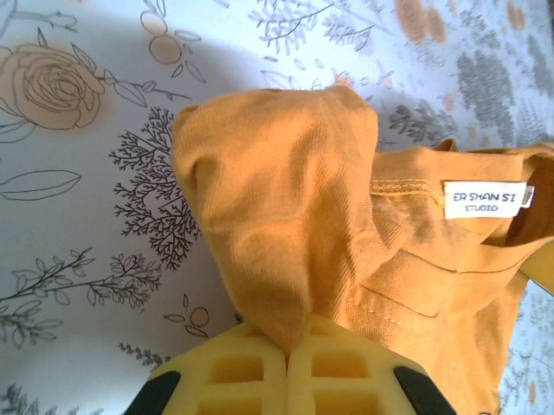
Q1. which is nearer, the spot at pixel (379, 43) or the spot at pixel (314, 170)
A1. The spot at pixel (314, 170).

Q2. Checking: how far is the spot at pixel (101, 92) from my camera right now? A rough figure will do.
A2. 4 inches.

Q3. Q: distance between the spot at pixel (314, 170) and the spot at pixel (214, 118)? A rough figure will do.
A3. 1 inch.

